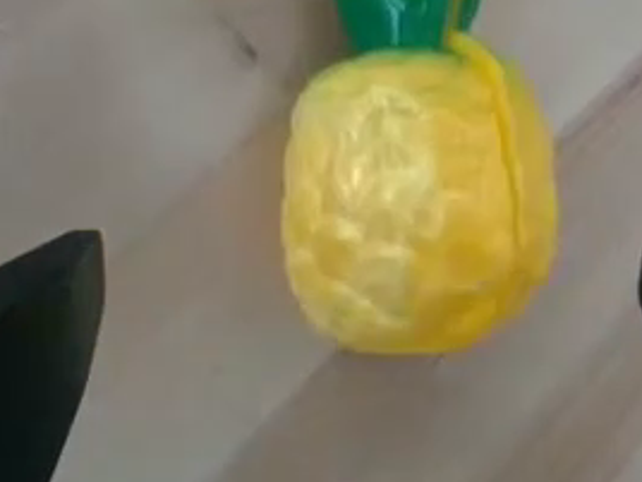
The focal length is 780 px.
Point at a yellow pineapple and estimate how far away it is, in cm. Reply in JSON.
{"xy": [418, 181], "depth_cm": 11.8}
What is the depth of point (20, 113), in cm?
14.0
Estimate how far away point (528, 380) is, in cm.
17.6
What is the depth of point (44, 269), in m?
0.091
